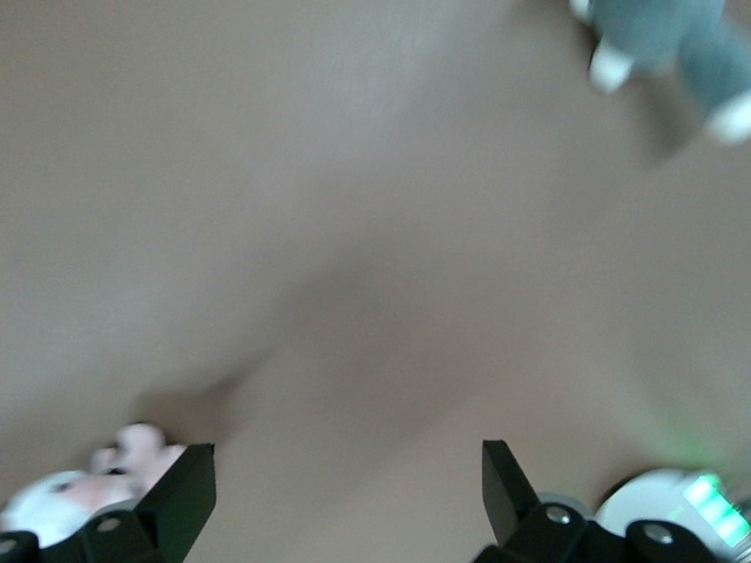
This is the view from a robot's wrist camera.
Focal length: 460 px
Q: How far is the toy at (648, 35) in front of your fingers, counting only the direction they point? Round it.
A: 25 centimetres ahead.
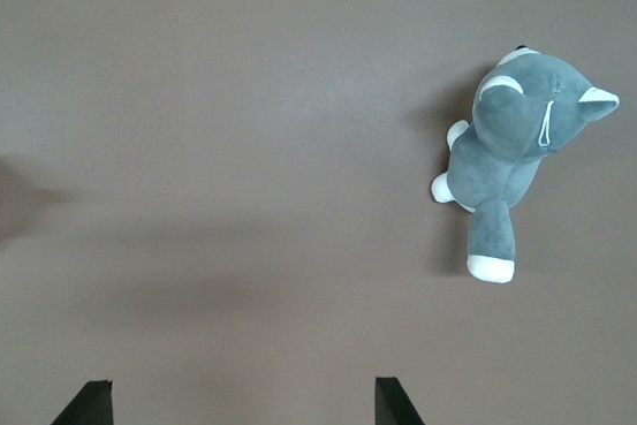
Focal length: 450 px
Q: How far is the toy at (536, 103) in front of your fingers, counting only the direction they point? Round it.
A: 31 centimetres ahead.
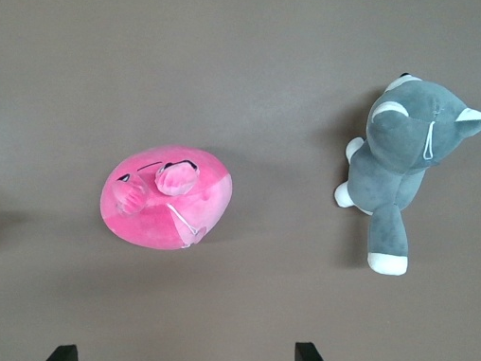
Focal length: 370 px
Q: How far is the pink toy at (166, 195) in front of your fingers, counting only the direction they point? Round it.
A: 30 centimetres ahead.
